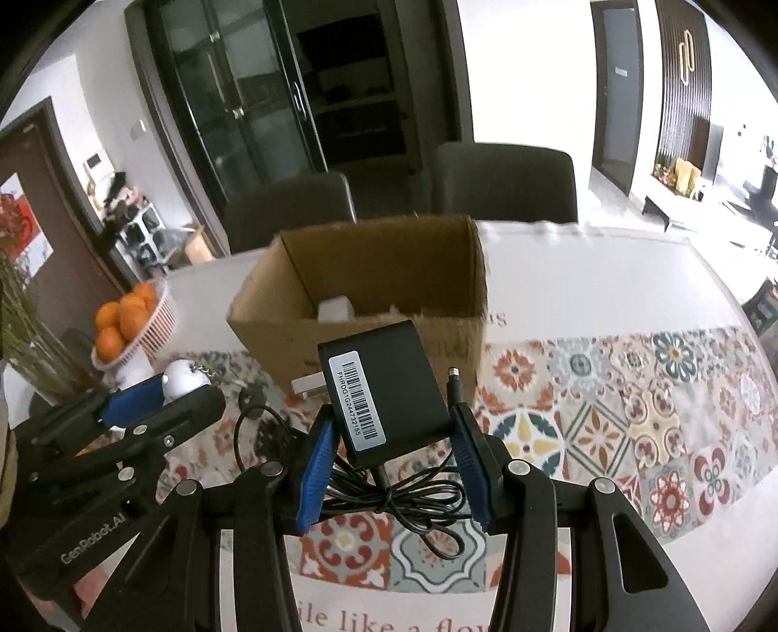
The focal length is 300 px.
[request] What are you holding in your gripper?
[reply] A black power adapter
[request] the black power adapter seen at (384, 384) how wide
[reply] 4.0 centimeters
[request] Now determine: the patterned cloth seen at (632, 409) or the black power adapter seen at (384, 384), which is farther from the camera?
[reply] The patterned cloth
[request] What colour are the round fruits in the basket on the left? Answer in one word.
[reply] Orange
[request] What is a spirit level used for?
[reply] A spirit level is used to check whether a surface is perfectly horizontal or vertical.
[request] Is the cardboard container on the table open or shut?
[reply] The cardboard container is open at the top.
